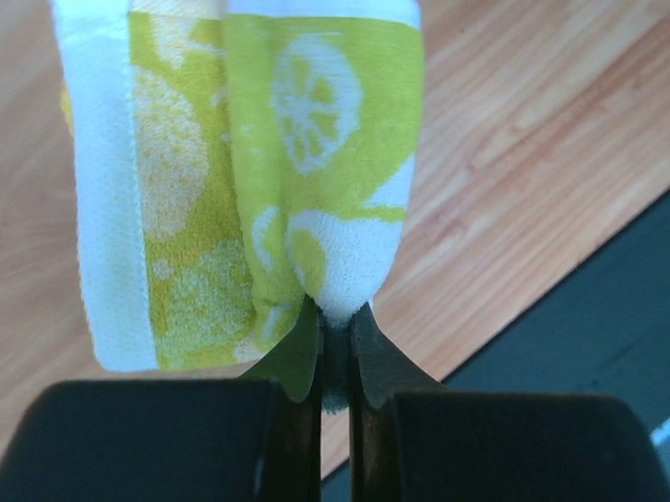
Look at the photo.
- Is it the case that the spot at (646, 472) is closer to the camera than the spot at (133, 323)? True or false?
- True.
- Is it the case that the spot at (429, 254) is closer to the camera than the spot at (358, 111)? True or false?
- False.
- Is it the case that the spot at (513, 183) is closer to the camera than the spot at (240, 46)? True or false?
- False.
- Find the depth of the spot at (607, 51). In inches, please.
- About 6.7 inches.
